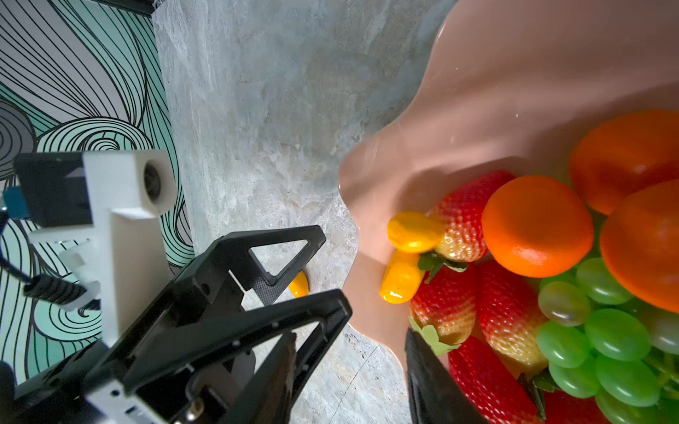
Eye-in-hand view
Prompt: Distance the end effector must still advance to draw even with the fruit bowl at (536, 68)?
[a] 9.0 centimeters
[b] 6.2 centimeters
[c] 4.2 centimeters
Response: [b]

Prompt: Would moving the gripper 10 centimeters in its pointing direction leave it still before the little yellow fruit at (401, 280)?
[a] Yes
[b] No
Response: [b]

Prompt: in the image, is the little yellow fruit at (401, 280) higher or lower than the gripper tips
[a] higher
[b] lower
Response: [a]

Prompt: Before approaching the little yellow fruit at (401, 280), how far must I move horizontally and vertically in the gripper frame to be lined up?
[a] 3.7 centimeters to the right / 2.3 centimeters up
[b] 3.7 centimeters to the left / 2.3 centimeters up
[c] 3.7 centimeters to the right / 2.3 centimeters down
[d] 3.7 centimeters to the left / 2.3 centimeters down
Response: [c]

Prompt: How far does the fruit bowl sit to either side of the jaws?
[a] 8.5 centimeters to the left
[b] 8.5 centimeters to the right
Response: [b]

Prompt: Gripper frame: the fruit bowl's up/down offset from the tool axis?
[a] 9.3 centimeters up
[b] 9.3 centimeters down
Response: [a]

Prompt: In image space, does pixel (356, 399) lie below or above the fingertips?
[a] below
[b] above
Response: [a]

